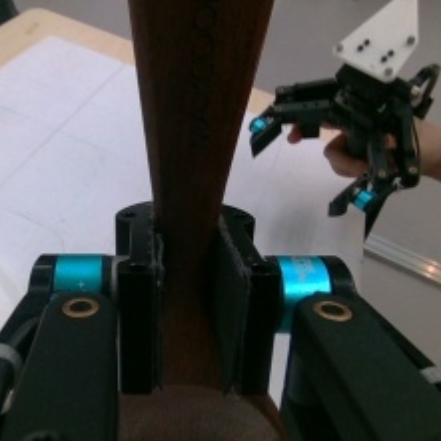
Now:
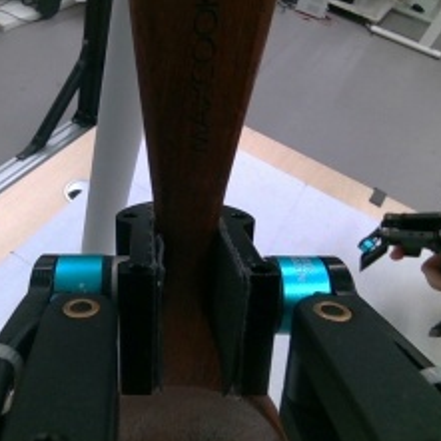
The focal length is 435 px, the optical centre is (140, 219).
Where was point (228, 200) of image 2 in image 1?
[113, 115]
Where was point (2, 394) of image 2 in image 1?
on the gripper
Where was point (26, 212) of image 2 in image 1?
out of view
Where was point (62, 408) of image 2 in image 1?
on the gripper
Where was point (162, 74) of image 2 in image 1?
on the gripper
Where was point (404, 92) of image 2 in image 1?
[325, 31]
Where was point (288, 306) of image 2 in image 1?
on the gripper
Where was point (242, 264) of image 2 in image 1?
on the gripper
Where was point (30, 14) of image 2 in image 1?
out of view
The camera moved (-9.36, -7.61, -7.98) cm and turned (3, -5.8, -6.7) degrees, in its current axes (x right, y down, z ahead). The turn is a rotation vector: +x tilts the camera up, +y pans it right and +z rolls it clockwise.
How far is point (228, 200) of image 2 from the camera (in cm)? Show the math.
In image 1: (113, 115)
Lens distortion: small
Corrected for the turn = (113, 115) rotated by (-3, 5.8, 6.7) degrees = (168, 139)
Disparity in y = 139 - 200 = -61 px
Pixels from centre = 139 - 219 = -80 px
Depth = (focal length * move down - pixels from centre * move ahead) / disparity = (435 * (-7.61) - (-80) * (-7.98)) / (-61) = (-3310.35 - 638.4) / (-61) = -3948.75 / (-61) = 64.7 cm
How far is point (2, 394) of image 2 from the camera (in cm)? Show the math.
In image 1: it moves with the camera, so can't triangulate
Depth by eye: about 5.8 cm
